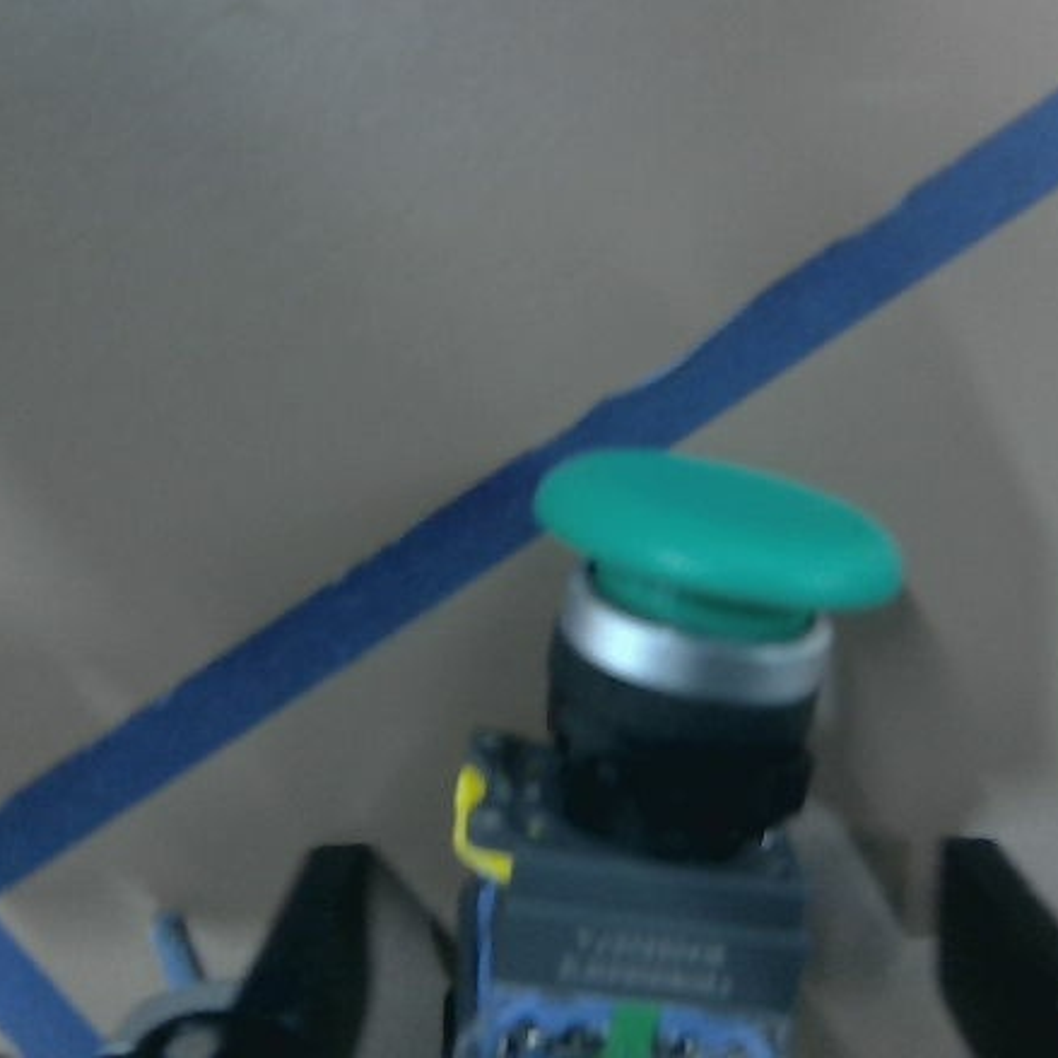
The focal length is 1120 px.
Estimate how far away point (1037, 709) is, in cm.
14.8
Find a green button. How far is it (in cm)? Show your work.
Pixel: (702, 545)
Edges: (537, 504), (894, 593)
Apparent size = √((894 - 537)² + (593 - 504)²) = 368 px
Real size ≈ 3.7 cm
Depth = focal length · real size / apparent size = 1120 · 3.7 / 368 = 11.3 cm
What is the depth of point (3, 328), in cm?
12.9
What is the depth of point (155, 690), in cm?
13.8
